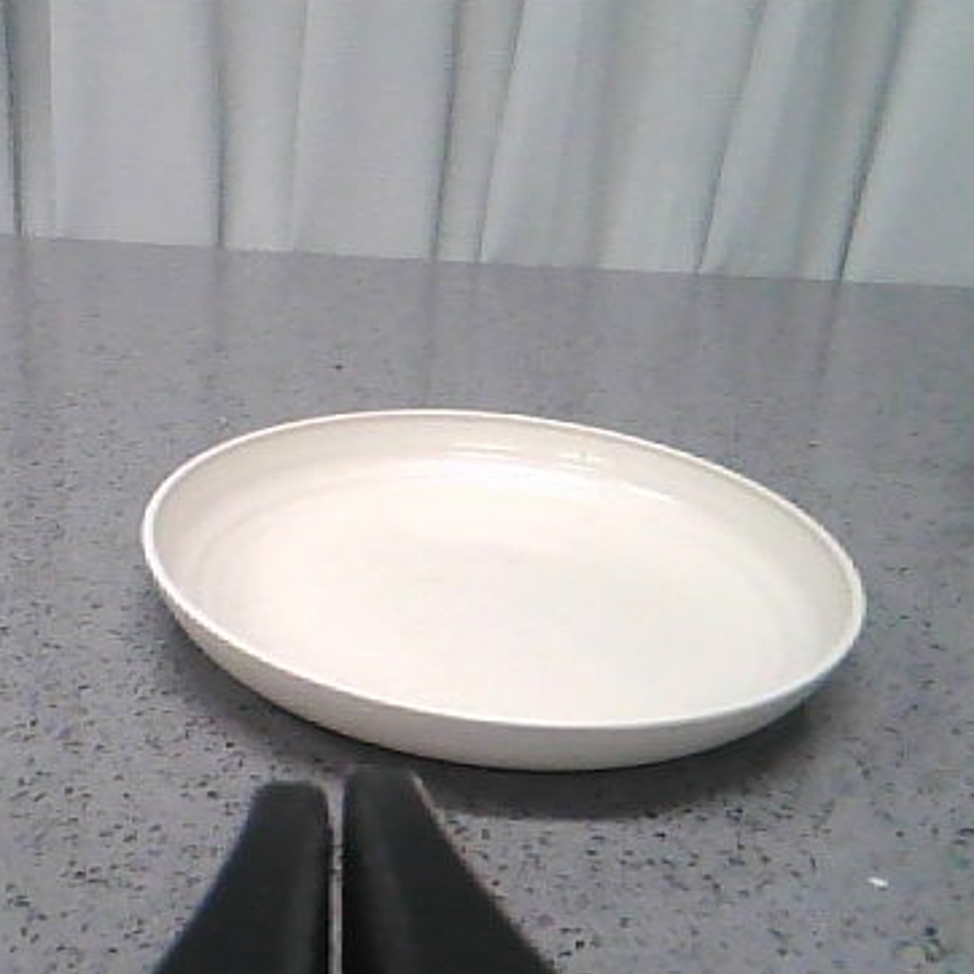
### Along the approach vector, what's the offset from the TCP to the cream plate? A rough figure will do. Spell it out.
ten inches

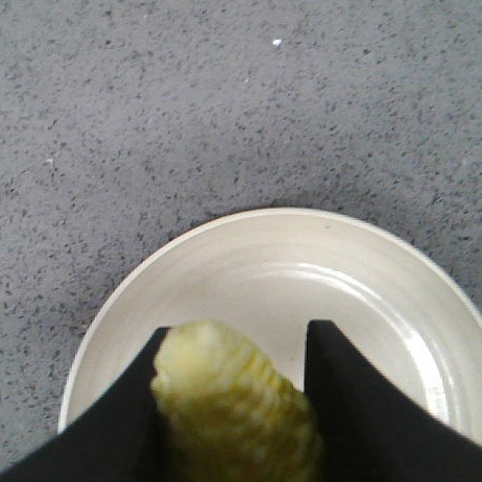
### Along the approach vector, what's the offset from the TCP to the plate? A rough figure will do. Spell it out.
five inches

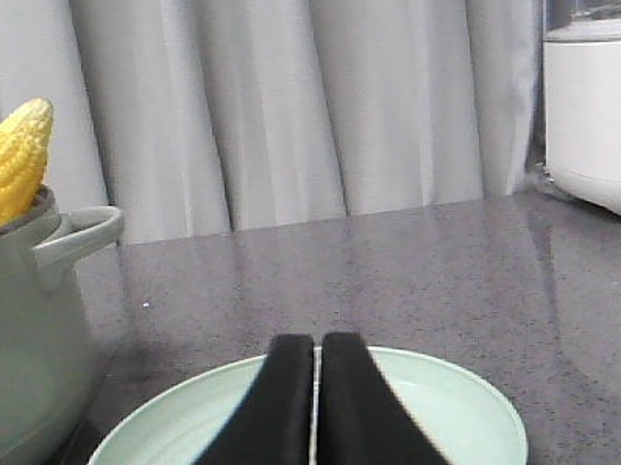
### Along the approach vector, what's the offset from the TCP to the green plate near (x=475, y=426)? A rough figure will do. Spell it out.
eight inches

